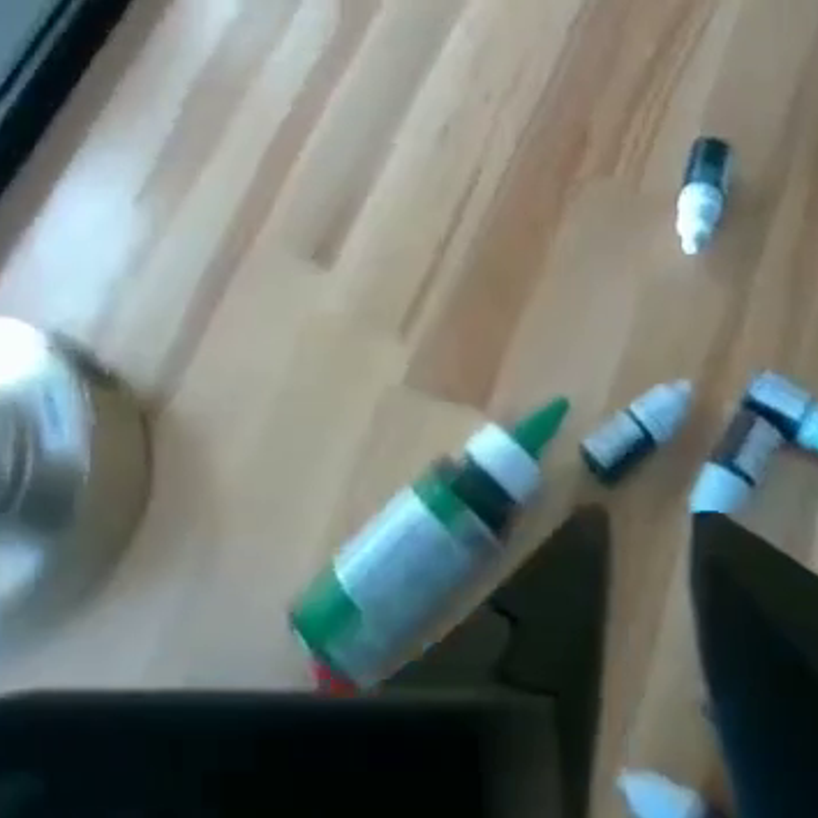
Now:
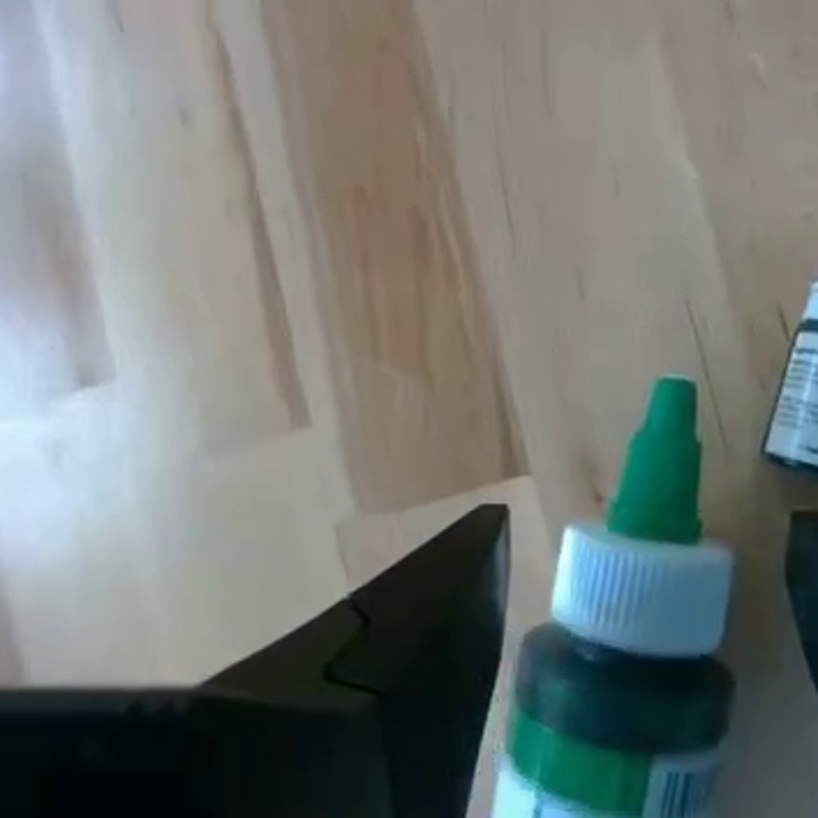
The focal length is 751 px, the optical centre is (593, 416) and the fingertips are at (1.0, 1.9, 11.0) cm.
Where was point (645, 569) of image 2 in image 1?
[511, 451]
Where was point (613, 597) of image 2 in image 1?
[494, 452]
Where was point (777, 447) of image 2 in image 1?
[587, 444]
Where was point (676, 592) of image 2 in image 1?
[517, 465]
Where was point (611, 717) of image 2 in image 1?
[468, 490]
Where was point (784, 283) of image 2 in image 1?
[631, 395]
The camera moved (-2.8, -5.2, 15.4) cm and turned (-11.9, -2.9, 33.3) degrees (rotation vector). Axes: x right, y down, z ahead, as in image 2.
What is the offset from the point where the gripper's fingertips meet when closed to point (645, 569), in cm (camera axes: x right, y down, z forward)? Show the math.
In image 1: (511, 451)
Lens distortion: small
Without the rotation = (511, 451) rotated by (11.9, 2.9, -33.3) degrees = (535, 332)
Parallax in y = 332 - 569 = -237 px
Pixels from centre = 332 - 416 = -84 px
Depth = (focal length * move down - pixels from centre * move ahead) / parallax = (751 * (-5.2) - (-84) * 15.4) / (-237) = (-3905.2 - (-1293.6)) / (-237) = -2611.6 / (-237) = 11.0 cm
Right of the camera = (x - centre x) * depth / focal length = (645 - 593) * 11.0 / 751 = 0.8 cm
Down from the camera = (y - centre y) * depth / focal length = (569 - 416) * 11.0 / 751 = 2.2 cm
From the fingertips = (right, down, depth) - fingertips = (0.8, 2.2, 11.0) - (1.0, 1.9, 11.0) = (-0.2, 0.3, 0.0) cm
Between the fingers? yes
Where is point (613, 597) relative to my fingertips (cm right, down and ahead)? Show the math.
In image 1: (494, 452)
Lens distortion: small
Without the rotation = (494, 452) rotated by (11.9, 2.9, -33.3) degrees = (522, 342)
Parallax in y = 342 - 597 = -255 px
Pixels from centre = 342 - 416 = -74 px
Depth = (focal length * move down - pixels from centre * move ahead) / parallax = (751 * (-5.2) - (-74) * 15.4) / (-255) = (-3905.2 - (-1139.6)) / (-255) = -2765.6 / (-255) = 10.8 cm
Right of the camera = (x - centre x) * depth / focal length = (613 - 593) * 10.8 / 751 = 0.3 cm
Down from the camera = (y - centre y) * depth / focal length = (597 - 416) * 10.8 / 751 = 2.6 cm
From the fingertips = (right, down, depth) - fingertips = (0.3, 2.6, 10.8) - (1.0, 1.9, 11.0) = (-0.7, 0.7, -0.2) cm
Between the fingers? yes
